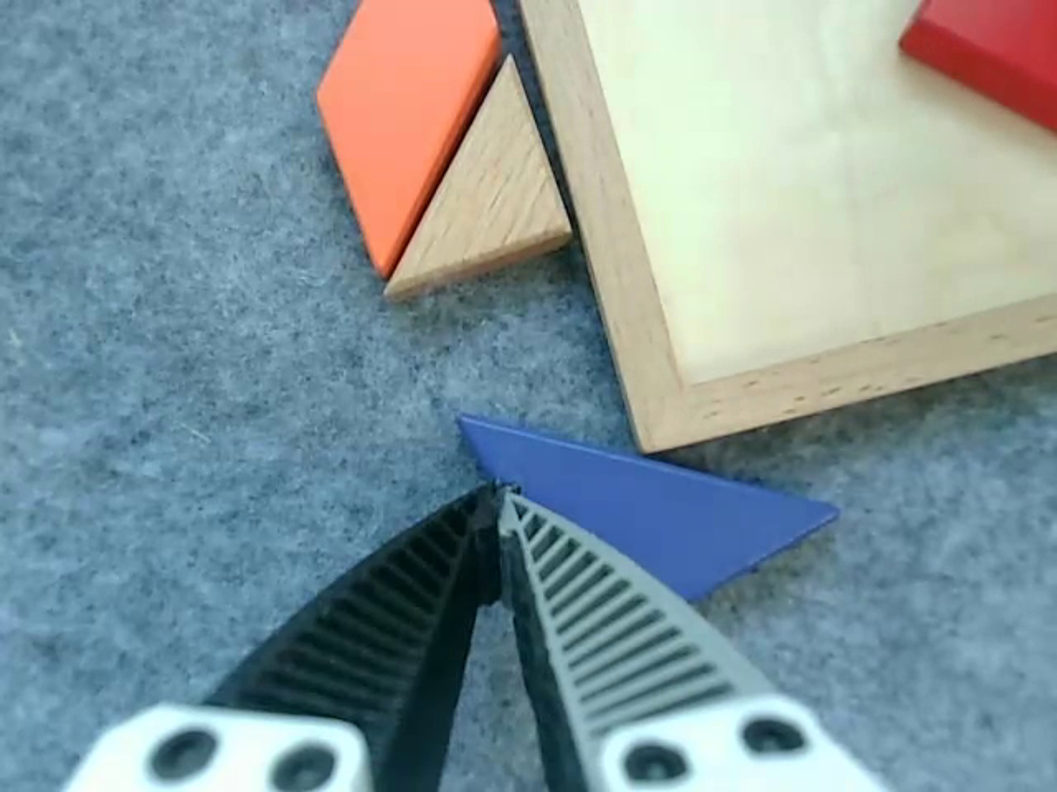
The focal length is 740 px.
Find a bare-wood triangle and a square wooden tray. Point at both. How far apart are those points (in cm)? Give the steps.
Bare-wood triangle: at (488, 197), depth ≈ 12.8 cm
Square wooden tray: at (621, 248), depth ≈ 12.6 cm
Difference across the image ≈ 2.4 cm
Depth difference = 12.8 - 12.6 = 0.2 cm
Distance = √(difference across the image² + depth difference²) = √(2.4² + 0.2²) = 2.4 cm
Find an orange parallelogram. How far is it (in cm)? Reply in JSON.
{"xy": [412, 114], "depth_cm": 12.9}
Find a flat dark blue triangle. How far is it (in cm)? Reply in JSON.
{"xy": [661, 512], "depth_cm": 12.1}
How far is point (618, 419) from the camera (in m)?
0.132
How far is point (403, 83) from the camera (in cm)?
12.9
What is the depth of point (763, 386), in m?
0.122
